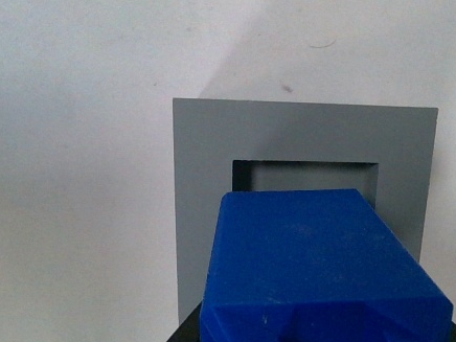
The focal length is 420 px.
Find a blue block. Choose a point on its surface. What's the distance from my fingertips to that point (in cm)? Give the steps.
Where the fingertips would meet: at (302, 309), depth ≈ 10.0 cm
Blue block: at (325, 323), depth ≈ 7.1 cm
Forward = object depth − fingertip depth = 7.1 − 10.0 = -2.9 cm
Right of the fingertips ≈ 0.2 cm
Down from the fingertips ≈ -0.4 cm
Straight-line distance = √(forward² + right² + down²) = √((-2.9)² + 0.2² + (-0.4)²) = 2.9 cm
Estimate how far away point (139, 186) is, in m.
0.220
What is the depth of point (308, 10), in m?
0.211
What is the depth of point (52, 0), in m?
0.197
